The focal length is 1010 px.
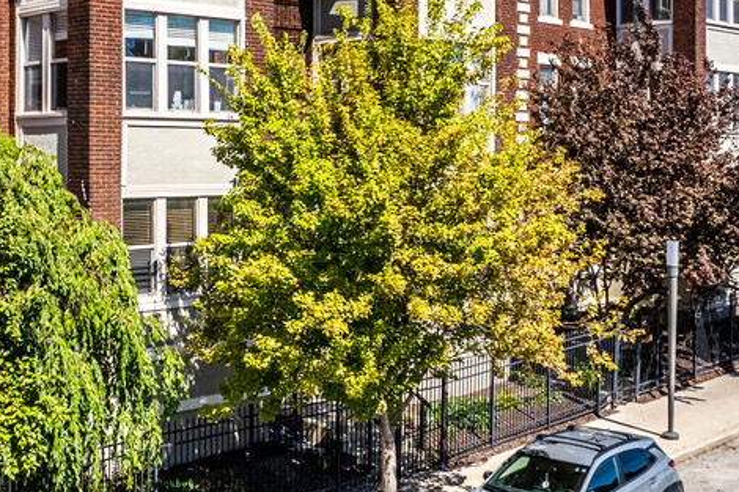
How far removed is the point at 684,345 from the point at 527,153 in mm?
14268

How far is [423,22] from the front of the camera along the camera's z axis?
77.6 ft

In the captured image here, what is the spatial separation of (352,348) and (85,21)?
25.7ft

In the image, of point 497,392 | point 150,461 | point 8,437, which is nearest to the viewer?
point 8,437

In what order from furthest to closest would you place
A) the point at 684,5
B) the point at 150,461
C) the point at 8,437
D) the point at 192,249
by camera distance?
the point at 684,5 → the point at 192,249 → the point at 150,461 → the point at 8,437

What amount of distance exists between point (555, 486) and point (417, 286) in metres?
3.39

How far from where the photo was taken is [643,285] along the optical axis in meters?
23.2

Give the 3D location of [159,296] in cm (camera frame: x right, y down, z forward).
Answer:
(-387, 94, 1835)

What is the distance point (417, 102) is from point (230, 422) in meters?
7.39

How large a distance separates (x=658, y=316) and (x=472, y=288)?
42.5 feet

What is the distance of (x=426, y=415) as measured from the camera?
20.3 metres

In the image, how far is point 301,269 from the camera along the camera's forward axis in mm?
13998

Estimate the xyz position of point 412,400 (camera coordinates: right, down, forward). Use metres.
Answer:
(0.81, 3.11, 21.31)

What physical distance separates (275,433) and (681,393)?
36.8 feet

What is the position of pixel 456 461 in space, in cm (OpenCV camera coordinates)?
(150, 388, 1920)

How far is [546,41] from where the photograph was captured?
32042mm

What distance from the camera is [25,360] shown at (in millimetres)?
11876

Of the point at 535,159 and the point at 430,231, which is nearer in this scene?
the point at 430,231

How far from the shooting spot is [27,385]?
1173 centimetres

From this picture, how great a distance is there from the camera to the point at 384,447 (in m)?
16.1

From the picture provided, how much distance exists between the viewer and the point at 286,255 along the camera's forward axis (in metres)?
14.0

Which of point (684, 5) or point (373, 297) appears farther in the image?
point (684, 5)

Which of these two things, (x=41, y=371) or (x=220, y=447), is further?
(x=220, y=447)
